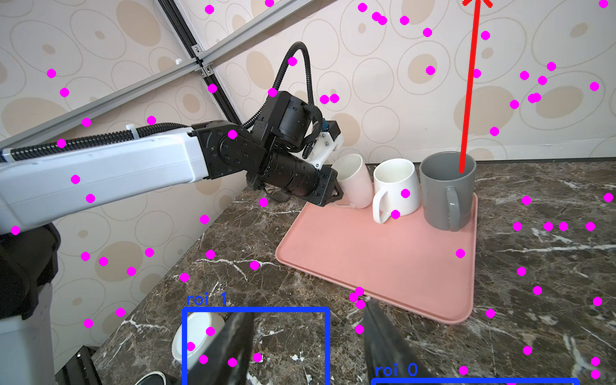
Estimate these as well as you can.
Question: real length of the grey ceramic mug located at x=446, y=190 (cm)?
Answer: About 13cm.

